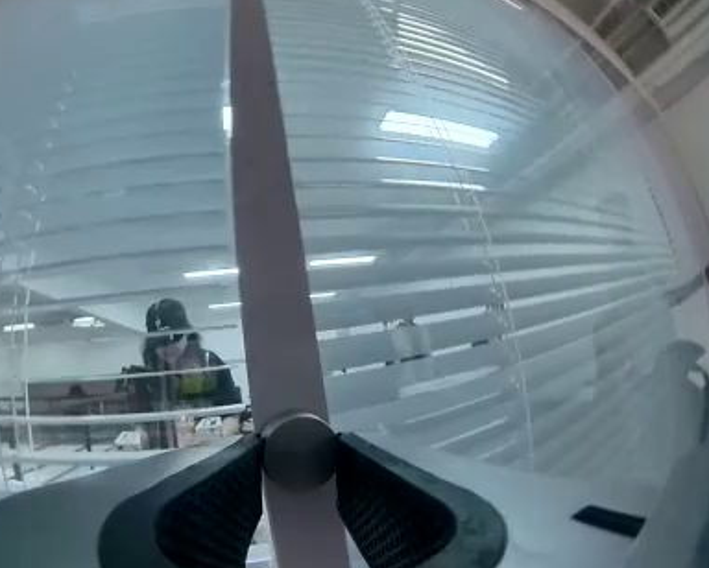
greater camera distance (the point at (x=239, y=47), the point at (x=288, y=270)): The point at (x=239, y=47).
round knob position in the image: (x=298, y=450)
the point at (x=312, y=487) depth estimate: 91mm.
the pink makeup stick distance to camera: No pink makeup stick visible.
